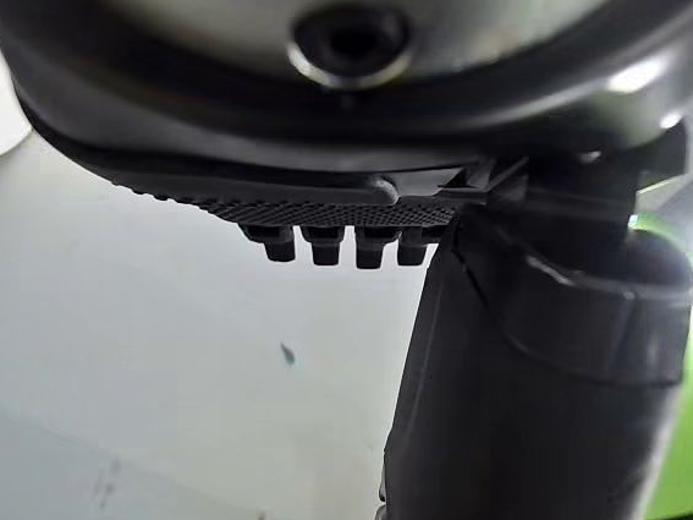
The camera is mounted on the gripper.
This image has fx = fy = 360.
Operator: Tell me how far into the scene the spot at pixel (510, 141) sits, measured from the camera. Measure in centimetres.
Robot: 5.0 centimetres.
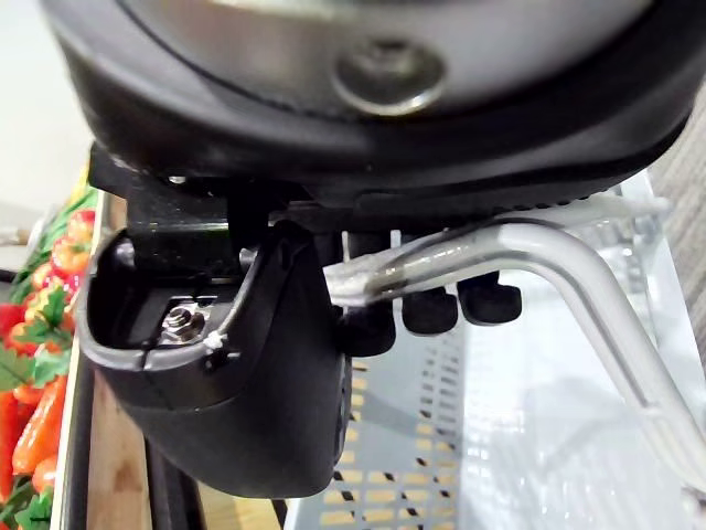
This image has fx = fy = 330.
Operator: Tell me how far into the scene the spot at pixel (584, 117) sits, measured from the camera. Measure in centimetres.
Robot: 4.8 centimetres.
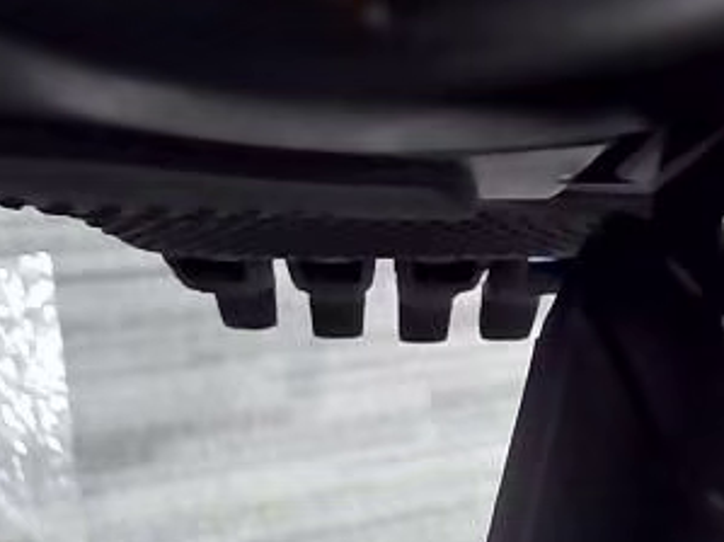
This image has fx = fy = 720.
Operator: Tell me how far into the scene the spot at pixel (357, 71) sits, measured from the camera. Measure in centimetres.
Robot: 5.6 centimetres.
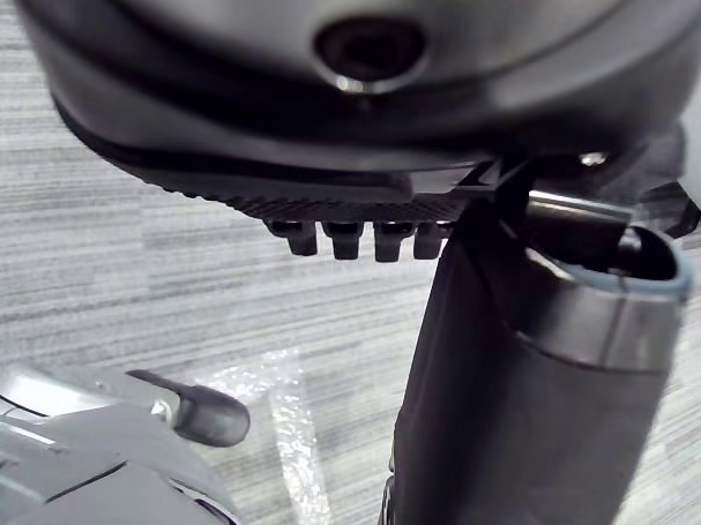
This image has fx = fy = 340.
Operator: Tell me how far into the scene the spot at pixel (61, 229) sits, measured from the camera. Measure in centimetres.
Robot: 52.5 centimetres.
